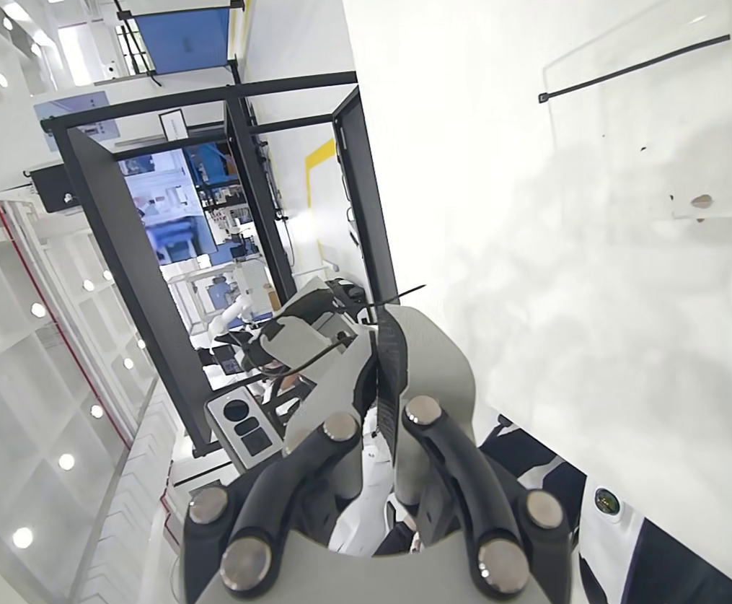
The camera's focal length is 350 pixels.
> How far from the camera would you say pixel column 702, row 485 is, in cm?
20
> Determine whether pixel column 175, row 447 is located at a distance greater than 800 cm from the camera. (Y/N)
N
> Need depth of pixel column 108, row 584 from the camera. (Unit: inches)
108
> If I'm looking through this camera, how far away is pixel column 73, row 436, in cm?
356
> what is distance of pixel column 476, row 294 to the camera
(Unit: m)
0.39
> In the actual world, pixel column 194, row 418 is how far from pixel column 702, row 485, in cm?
88
